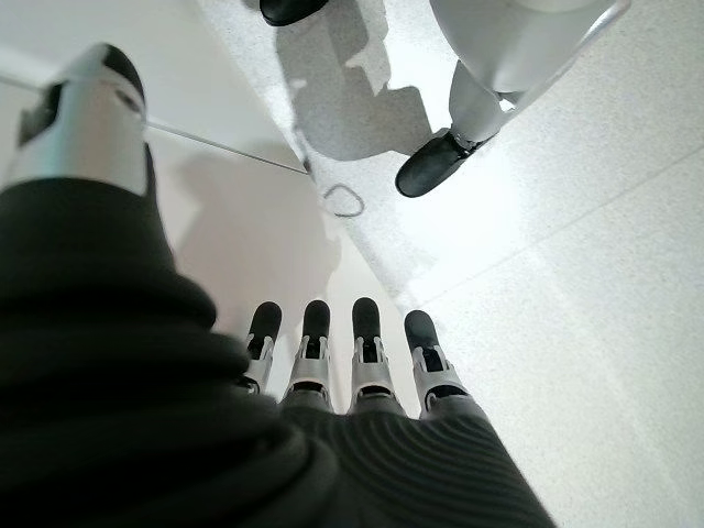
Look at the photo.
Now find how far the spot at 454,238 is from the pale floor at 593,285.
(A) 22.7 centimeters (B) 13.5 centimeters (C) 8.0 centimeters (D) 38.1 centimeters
(A) 22.7 centimeters
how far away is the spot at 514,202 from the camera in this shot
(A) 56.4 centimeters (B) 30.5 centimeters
(A) 56.4 centimeters
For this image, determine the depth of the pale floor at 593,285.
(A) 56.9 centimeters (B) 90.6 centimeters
(A) 56.9 centimeters
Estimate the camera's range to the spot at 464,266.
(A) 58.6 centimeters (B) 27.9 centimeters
(A) 58.6 centimeters
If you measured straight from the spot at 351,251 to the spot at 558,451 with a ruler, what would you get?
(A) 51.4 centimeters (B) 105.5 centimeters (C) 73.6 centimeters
(A) 51.4 centimeters
